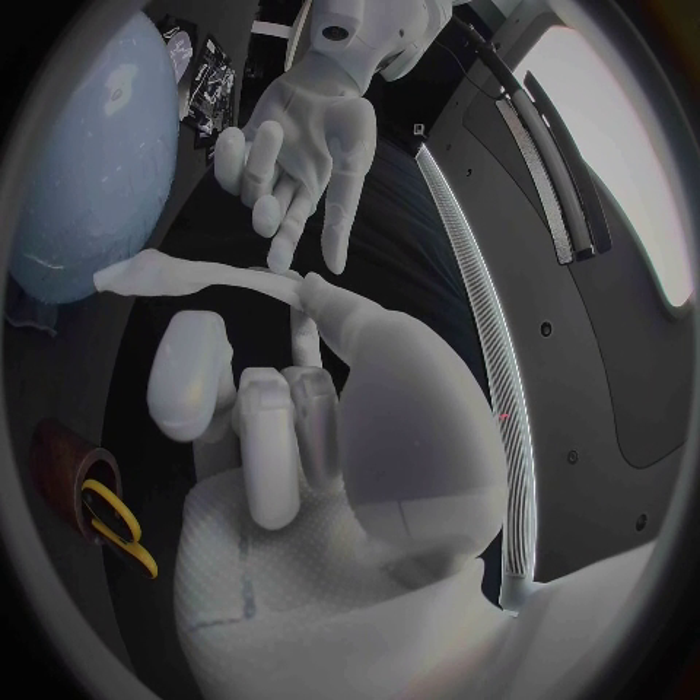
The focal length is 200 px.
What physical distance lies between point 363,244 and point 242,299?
676 mm

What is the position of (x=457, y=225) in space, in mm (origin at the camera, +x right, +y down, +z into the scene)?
(1142, -1004, 1645)

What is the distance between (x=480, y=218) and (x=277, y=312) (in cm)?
194.6

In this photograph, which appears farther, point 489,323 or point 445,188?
point 445,188

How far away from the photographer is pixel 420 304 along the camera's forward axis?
3.542 ft

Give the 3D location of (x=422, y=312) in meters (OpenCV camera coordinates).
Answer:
(0.444, -0.166, 1.060)

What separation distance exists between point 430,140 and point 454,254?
68.86 inches

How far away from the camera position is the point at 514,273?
116.4 centimetres

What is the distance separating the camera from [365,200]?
1171 mm

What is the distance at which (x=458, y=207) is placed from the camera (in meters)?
1.657

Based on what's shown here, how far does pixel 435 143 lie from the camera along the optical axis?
1.986 metres

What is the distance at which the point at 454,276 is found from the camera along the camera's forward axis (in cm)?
146.6

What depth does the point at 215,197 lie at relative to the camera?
25.93 inches

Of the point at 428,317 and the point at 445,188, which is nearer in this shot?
the point at 428,317

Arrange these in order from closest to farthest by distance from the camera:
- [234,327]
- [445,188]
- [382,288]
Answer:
[234,327] → [382,288] → [445,188]

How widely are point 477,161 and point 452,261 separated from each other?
1.047 meters

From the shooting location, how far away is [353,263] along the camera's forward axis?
3.002ft

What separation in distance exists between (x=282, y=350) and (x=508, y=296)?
64.57 inches

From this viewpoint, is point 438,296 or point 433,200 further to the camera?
point 433,200

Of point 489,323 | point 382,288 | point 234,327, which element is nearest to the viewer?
point 234,327

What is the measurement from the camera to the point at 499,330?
1.219m

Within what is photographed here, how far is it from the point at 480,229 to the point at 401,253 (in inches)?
41.34

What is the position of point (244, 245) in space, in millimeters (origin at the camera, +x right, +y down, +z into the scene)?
(-389, -323, 665)
